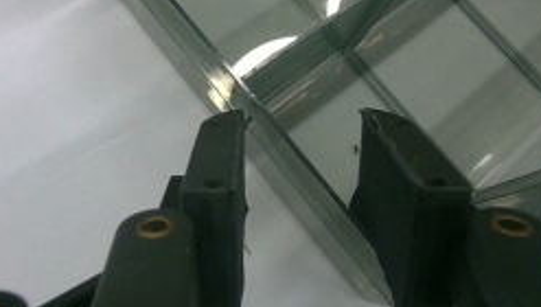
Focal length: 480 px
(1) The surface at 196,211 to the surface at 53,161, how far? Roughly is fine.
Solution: About 8 centimetres.
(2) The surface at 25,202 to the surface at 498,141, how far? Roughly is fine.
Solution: About 15 centimetres.
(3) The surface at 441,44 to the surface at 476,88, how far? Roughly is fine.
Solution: About 2 centimetres.
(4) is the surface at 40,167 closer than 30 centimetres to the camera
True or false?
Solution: True.
